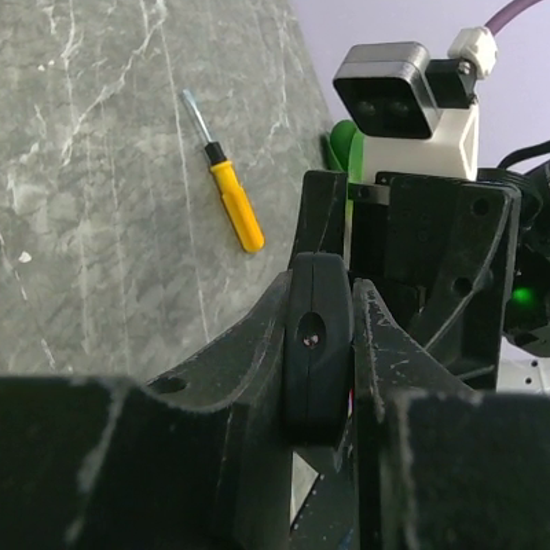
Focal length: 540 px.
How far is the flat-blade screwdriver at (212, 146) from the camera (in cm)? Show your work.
Actual size: about 14.9 cm
Opposite edges: (188, 89), (257, 251)
Size in the image = sqrt((257 - 188)^2 + (251 - 89)^2) = 176 px
Depth = focal length * actual size / size in the image = 540 * 14.9 / 176 = 45.7 cm
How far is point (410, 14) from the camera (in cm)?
79.4
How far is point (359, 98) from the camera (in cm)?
24.1
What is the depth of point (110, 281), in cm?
32.0
